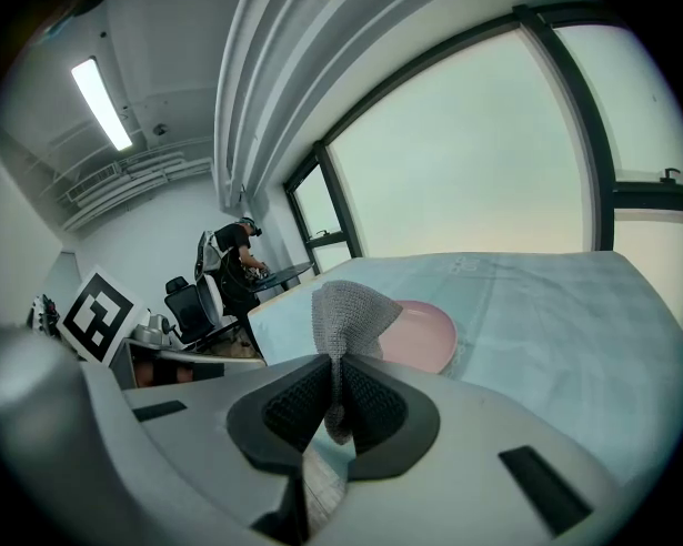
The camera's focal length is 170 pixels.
Question: Next, the distance between the spot at pixel [273, 137] and the spot at pixel [224, 261].
a. 4.0 ft
b. 2.1 ft
c. 0.6 ft
d. 1.1 ft
Answer: a

Question: What's the range from the camera to the spot at pixel [433, 311]?
a. 0.6 ft
b. 1.1 ft
c. 0.3 ft
d. 2.0 ft
Answer: b

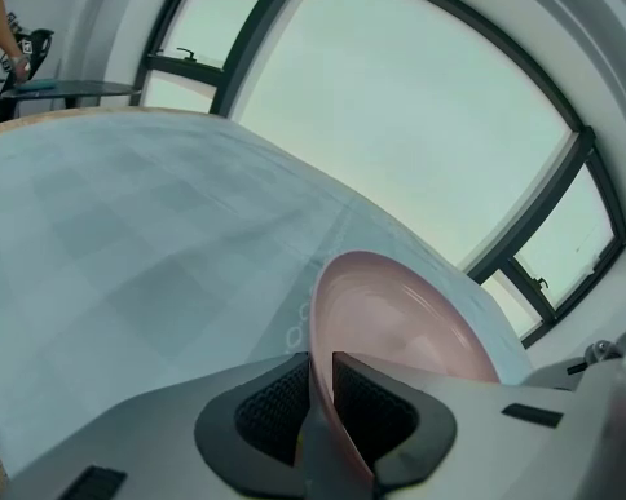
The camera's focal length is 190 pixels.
Question: Next, the distance between the spot at pixel [479, 256] and the spot at pixel [242, 142].
a. 2.4 ft
b. 3.9 ft
c. 6.4 ft
Answer: b

Question: What's the range from the camera to the spot at pixel [326, 84]?
a. 0.9 ft
b. 2.5 ft
c. 1.5 ft
Answer: b

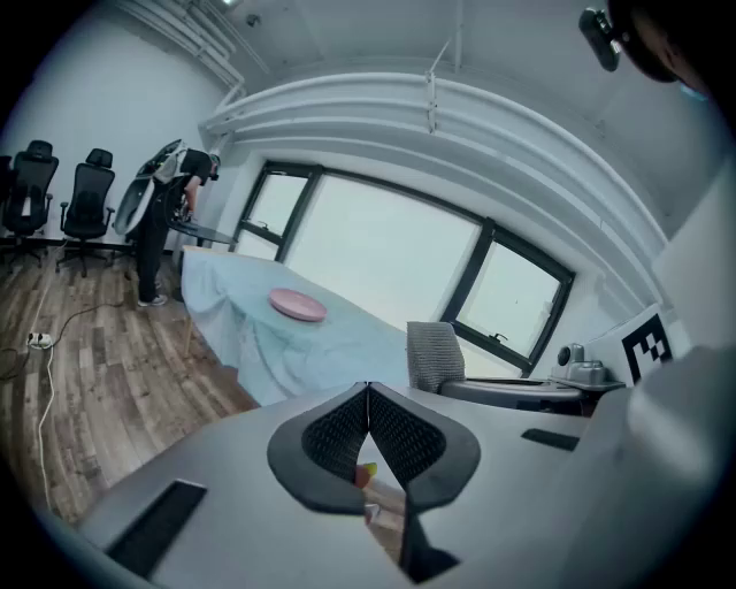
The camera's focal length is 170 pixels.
Question: Next, the distance between the spot at pixel [437, 201] and the spot at pixel [243, 183].
a. 3.3 ft
b. 11.3 ft
c. 4.9 ft
d. 7.4 ft
Answer: d

Question: What's the range from the camera to the spot at pixel [470, 275]?
a. 3.9 ft
b. 6.6 ft
c. 11.0 ft
d. 2.3 ft
Answer: a

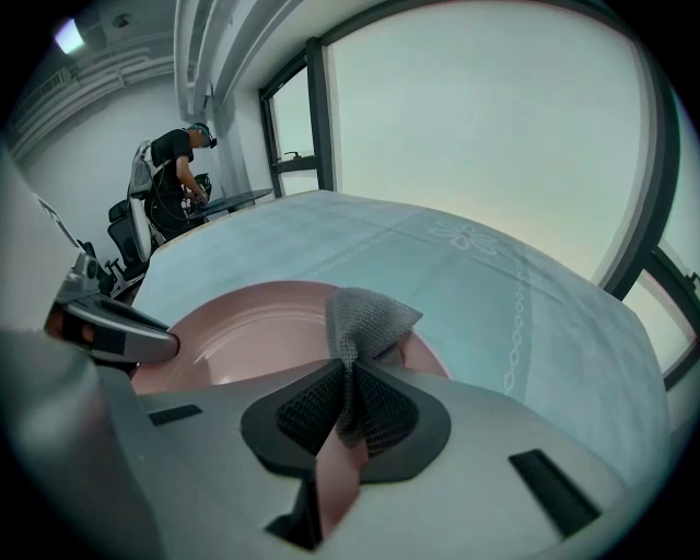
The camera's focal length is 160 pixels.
Question: Next, the distance between the spot at pixel [234, 171] and the spot at pixel [209, 324].
a. 2.4 ft
b. 1.3 ft
c. 8.2 ft
d. 4.4 ft
Answer: c

Question: What's the range from the camera to the spot at pixel [313, 132]?
a. 1.1 ft
b. 1.8 ft
c. 0.7 ft
d. 2.9 ft
Answer: d

